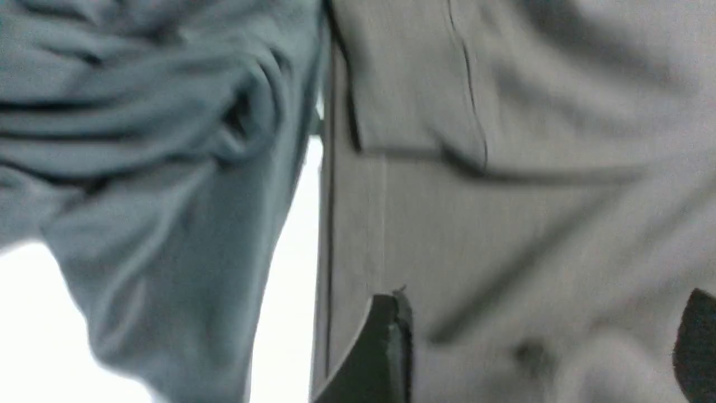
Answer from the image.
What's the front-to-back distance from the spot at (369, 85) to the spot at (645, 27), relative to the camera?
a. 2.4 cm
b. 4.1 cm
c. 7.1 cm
b
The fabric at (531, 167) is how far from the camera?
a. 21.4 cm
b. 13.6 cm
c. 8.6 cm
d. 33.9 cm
a
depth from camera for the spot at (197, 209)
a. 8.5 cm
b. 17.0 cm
b
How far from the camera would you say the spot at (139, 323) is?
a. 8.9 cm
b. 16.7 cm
b
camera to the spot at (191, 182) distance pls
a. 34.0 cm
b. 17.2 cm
b
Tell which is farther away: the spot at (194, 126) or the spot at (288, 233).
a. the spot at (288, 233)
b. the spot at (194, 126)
a
